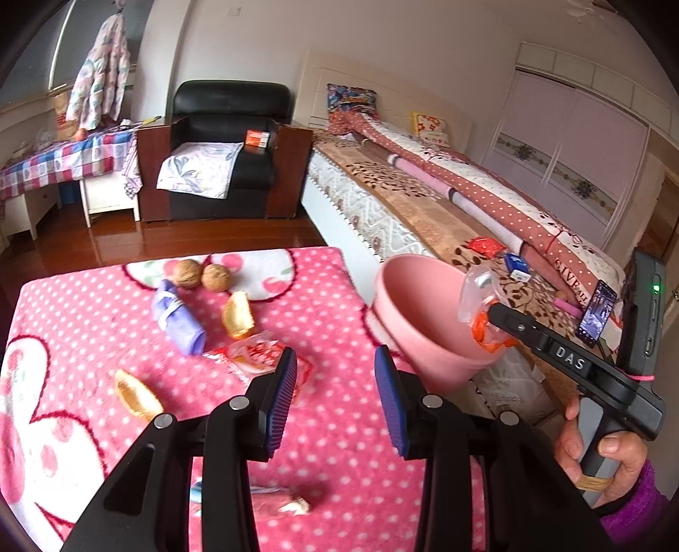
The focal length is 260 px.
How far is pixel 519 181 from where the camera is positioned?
217.3cm

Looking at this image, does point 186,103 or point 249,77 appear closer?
point 186,103

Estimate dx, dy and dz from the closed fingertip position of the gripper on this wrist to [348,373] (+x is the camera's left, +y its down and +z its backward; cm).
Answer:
(-1.2, 5.3, -12.9)

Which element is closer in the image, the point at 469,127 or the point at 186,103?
the point at 186,103

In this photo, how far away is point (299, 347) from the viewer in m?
0.272

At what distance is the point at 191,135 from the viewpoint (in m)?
1.208

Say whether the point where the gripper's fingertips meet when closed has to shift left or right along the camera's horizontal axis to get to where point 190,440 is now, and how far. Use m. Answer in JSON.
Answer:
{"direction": "left", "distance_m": 0.046}

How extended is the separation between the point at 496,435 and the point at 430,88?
251.9cm

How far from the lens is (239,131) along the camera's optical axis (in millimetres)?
1324

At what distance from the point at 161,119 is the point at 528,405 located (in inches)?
76.76

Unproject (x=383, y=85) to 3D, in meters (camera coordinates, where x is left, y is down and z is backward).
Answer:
(-0.352, -1.564, -1.546)

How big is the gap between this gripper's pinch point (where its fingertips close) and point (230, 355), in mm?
122

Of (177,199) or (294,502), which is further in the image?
(177,199)

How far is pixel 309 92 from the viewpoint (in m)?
1.443

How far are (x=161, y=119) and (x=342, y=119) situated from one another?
1.129m

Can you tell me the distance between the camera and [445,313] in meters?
0.463

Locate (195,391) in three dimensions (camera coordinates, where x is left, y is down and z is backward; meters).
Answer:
(0.129, 0.094, -0.200)

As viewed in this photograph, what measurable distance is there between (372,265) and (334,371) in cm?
65.0

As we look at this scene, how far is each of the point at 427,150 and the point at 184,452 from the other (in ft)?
3.843

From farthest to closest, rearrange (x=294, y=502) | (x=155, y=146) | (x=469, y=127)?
(x=469, y=127), (x=155, y=146), (x=294, y=502)

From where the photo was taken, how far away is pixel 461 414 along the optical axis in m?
0.070

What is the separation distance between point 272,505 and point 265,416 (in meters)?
0.126

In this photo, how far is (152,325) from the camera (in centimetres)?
23.0

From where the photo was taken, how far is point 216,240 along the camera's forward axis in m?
1.185

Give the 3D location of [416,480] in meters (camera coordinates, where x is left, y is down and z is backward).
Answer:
(-0.071, 0.172, -0.181)

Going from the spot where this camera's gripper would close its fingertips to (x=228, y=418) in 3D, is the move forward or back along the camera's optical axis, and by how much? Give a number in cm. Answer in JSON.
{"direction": "back", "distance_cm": 6.3}

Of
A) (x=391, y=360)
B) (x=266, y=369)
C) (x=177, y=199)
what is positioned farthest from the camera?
(x=177, y=199)
